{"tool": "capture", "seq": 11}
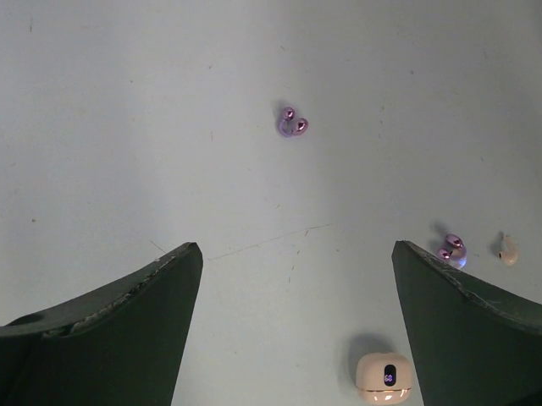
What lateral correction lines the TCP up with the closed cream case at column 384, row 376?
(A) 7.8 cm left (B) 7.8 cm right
B
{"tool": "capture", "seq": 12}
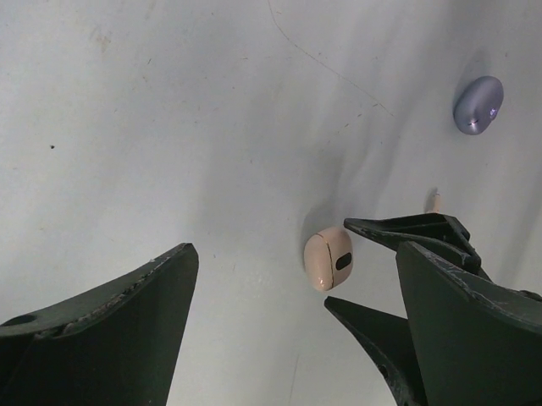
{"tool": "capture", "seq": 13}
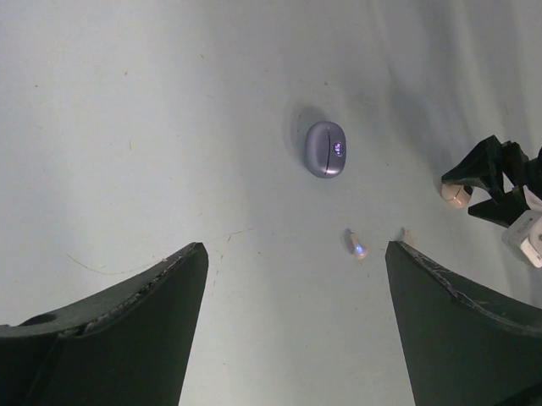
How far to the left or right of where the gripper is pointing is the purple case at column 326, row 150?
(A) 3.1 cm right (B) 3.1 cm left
A
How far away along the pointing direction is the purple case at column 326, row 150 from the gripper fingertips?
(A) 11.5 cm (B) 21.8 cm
B
